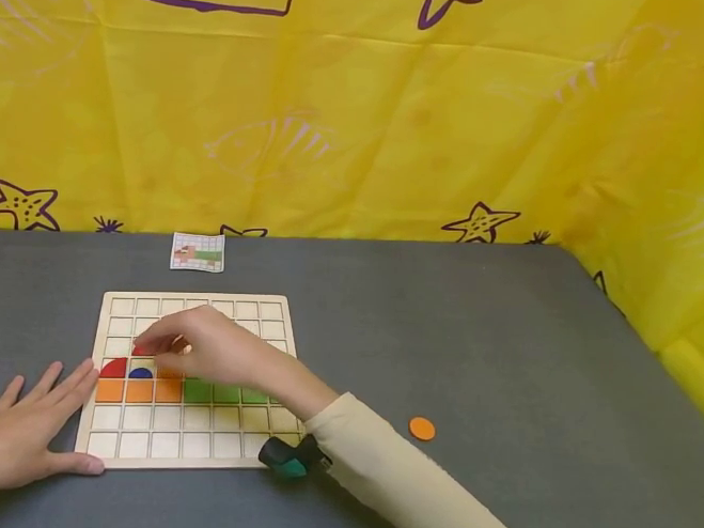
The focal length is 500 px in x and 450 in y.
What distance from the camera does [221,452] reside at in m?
0.464

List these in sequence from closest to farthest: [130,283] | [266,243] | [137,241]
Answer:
[130,283] < [137,241] < [266,243]

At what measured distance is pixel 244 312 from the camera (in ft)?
1.920

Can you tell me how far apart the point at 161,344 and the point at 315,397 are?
0.556ft

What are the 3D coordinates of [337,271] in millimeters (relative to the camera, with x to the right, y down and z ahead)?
(-21, 12, 686)

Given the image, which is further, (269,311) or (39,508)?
(269,311)

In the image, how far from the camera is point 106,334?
510 millimetres

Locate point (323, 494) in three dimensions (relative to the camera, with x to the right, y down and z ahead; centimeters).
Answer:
(-2.7, 23.5, 47.1)

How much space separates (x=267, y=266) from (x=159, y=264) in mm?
144

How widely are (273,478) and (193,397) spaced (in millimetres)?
112

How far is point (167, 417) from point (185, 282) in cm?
19.2

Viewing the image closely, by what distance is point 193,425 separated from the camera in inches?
18.55

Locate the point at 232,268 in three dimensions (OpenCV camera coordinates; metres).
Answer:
(-0.154, 0.007, 0.639)

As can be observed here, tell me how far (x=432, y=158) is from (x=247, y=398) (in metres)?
0.390

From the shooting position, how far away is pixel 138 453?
0.438 meters

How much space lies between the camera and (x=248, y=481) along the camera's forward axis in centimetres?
45.8

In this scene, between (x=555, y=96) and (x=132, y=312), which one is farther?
(x=555, y=96)

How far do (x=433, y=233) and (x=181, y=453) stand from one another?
0.487 meters

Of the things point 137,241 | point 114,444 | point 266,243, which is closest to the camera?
point 114,444

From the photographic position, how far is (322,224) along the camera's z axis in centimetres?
71.0

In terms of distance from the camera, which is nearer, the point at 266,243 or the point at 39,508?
the point at 39,508

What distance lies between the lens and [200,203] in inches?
24.46

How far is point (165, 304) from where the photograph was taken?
0.559 meters
